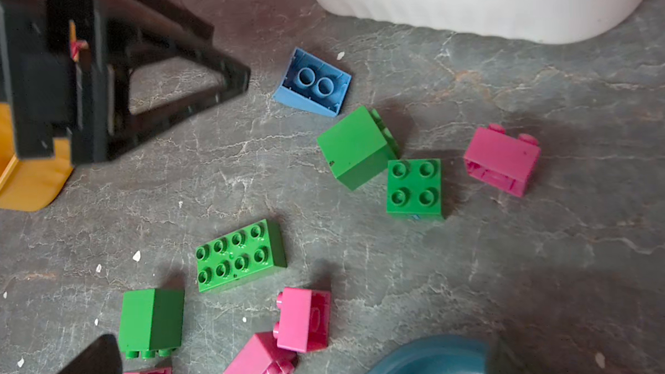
If a card slides sideways across the lens and the small green square brick at pixel <153, 308> is still visible after the pink brick at pixel <260, 366> is hidden, which side did the card come from, right or left?
A: left
B: right
=> B: right
Scanning the photo from right to left, which object comes up first: the pink brick at pixel <260, 366> or the small green square brick at pixel <153, 308>?
A: the small green square brick
B: the pink brick
=> B: the pink brick
